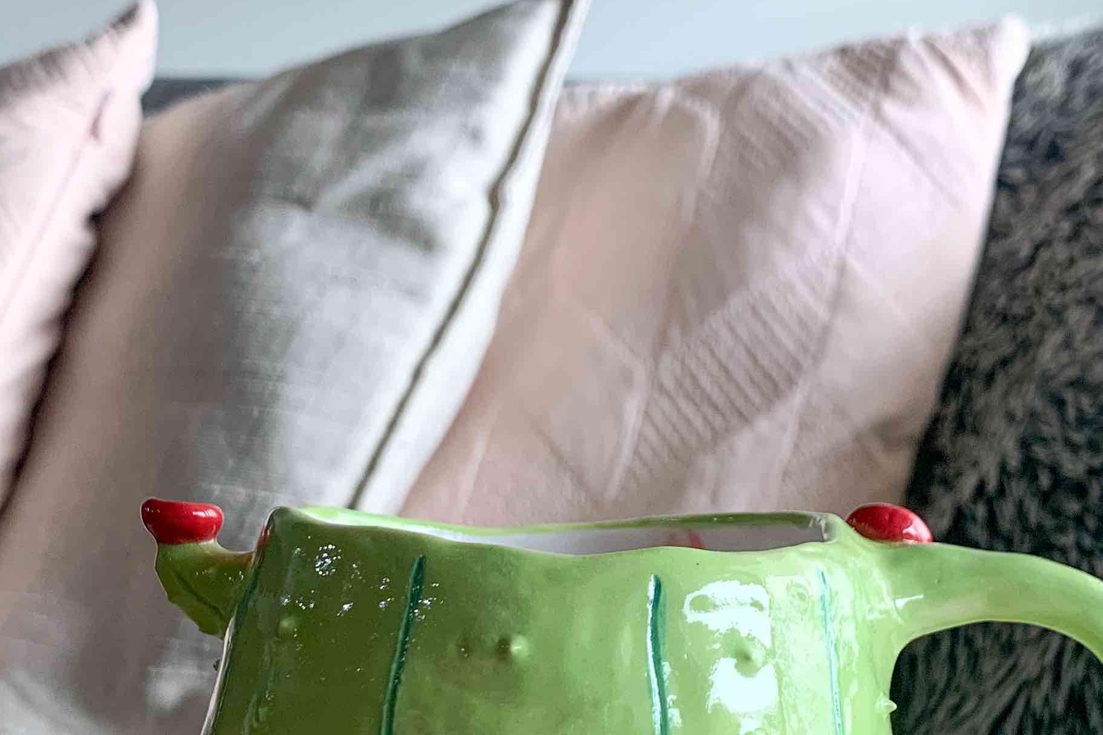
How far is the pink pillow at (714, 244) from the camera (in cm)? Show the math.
Edge pixels: (403, 512), (1025, 30)
Actual size: about 45.3 cm
Apparent size = sqrt((1025 - 403)^2 + (512 - 30)^2) = 787 px
Focal length: about 1800 px
Depth = focal length * actual size / apparent size = 1800 * 45.3 / 787 = 103.6 cm
